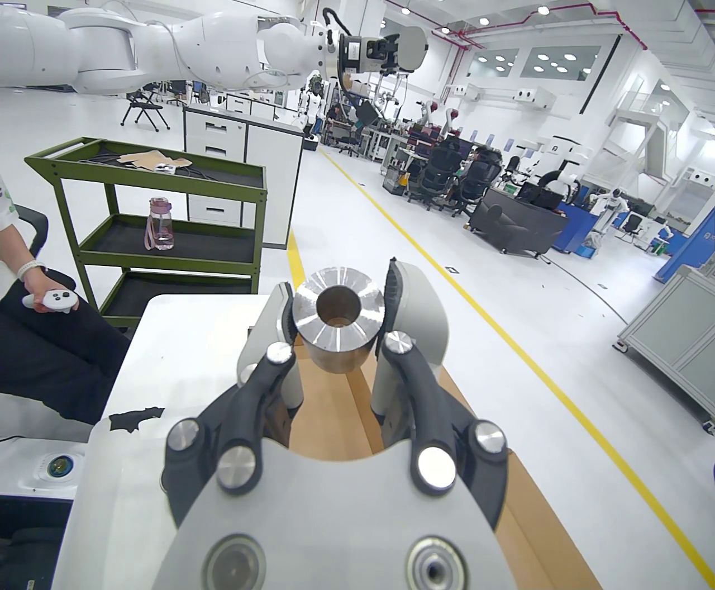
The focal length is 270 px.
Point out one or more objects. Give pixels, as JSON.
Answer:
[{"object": "short metal cylinder", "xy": [338, 323]}]

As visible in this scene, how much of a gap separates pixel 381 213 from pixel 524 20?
188.27 inches

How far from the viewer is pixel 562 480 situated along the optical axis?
1.083 m

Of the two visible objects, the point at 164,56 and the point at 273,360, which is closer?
the point at 273,360

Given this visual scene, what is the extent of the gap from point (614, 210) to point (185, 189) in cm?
567.6

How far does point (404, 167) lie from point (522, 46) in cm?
382.5

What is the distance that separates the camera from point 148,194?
2.133 m

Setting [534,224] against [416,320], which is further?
[534,224]

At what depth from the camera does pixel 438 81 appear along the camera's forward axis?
5701 millimetres

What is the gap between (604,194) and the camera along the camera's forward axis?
3.890 meters

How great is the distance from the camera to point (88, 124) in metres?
2.899

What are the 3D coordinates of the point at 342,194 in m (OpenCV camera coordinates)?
(-0.114, -1.126, 3.376)

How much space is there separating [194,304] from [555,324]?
8.416ft

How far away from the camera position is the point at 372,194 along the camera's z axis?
3.725 meters

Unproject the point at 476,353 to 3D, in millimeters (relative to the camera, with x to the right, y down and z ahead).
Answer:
(762, 423, 1610)

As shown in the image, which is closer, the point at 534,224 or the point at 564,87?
the point at 534,224

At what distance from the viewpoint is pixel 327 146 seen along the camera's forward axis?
18.002ft

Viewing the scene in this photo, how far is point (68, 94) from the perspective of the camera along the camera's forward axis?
12.936 ft
